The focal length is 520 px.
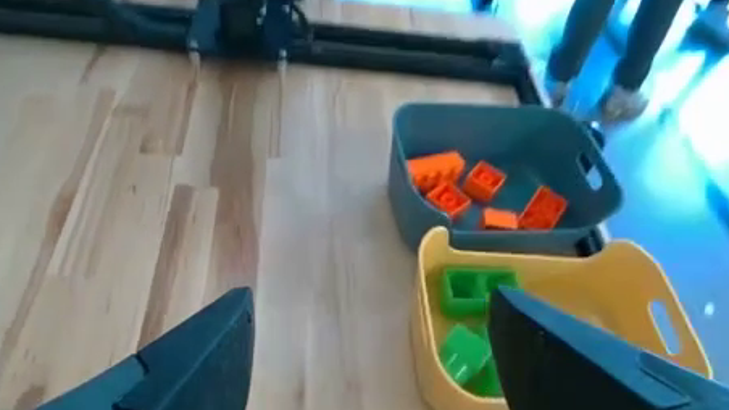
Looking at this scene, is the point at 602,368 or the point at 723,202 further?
the point at 723,202

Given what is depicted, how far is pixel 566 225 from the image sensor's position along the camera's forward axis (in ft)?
1.77

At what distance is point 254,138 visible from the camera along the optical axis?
57.0cm

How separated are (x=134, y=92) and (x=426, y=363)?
0.44 meters

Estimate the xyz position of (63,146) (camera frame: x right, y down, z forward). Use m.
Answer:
(-0.306, -0.060, 0.509)

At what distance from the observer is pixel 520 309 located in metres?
0.09

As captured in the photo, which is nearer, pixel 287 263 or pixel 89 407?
pixel 89 407

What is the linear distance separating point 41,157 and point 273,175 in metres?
0.23

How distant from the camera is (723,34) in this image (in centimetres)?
297.5

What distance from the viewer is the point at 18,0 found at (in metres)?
0.63

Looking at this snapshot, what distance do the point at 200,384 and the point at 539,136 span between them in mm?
553

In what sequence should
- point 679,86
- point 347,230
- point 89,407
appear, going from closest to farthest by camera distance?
point 89,407
point 347,230
point 679,86

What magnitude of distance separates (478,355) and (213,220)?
26.5 centimetres

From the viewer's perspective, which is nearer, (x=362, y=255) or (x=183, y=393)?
(x=183, y=393)

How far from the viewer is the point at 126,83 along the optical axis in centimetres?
59.0

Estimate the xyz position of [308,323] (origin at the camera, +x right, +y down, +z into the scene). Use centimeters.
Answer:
(-4.7, 10.0, 43.6)

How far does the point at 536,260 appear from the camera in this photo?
18.05 inches

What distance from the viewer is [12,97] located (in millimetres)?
539

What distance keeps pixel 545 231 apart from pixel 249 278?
10.62 inches

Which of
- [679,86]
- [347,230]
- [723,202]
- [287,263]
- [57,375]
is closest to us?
[57,375]

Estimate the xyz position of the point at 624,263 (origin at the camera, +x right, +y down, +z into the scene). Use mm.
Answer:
(218, 50, 452)

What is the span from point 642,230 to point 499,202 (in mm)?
1564

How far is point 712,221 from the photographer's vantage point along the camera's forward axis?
1.98 metres
